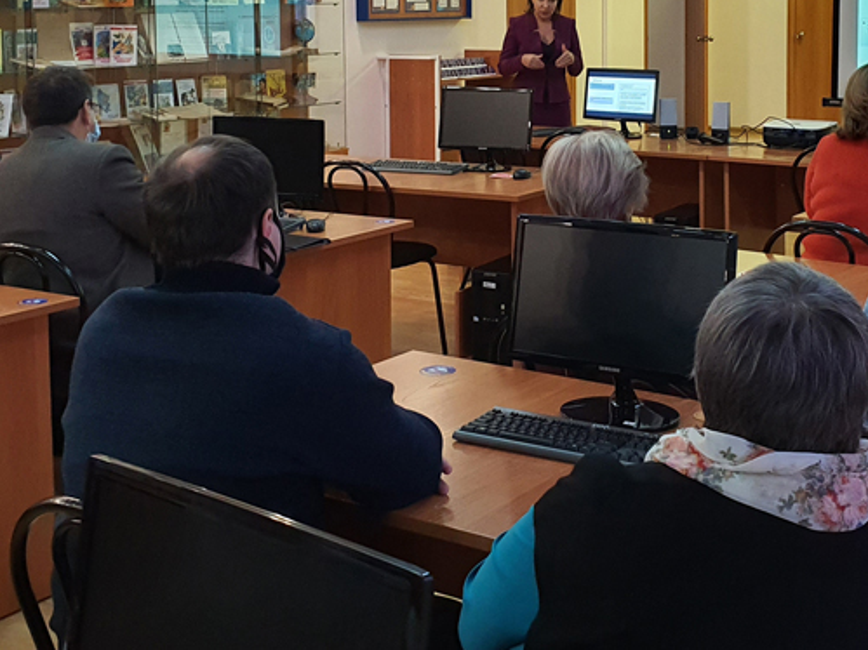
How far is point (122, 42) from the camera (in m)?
6.44
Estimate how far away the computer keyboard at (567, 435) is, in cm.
233.0
